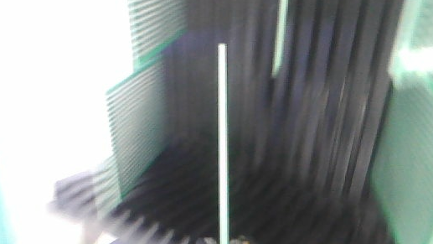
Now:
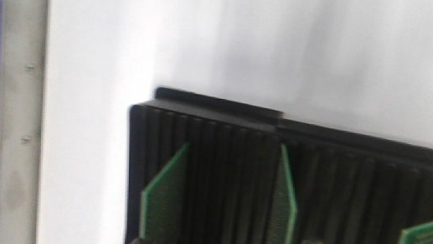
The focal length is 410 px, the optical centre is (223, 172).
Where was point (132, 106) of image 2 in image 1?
out of view
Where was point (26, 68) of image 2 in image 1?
out of view
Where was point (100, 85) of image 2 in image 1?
out of view
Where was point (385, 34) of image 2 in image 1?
out of view
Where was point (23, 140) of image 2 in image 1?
out of view
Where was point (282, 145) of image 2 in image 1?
out of view
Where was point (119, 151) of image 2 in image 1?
out of view
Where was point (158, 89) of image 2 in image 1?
out of view
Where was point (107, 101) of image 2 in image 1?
out of view
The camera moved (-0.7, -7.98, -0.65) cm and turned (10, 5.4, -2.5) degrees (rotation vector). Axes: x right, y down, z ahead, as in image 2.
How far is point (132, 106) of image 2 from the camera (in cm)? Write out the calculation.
In image 1: out of view, so can't triangulate
Depth by eye ≈ 24.5 cm
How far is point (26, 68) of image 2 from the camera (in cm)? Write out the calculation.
In image 1: out of view, so can't triangulate
Depth by eye ≈ 31.8 cm
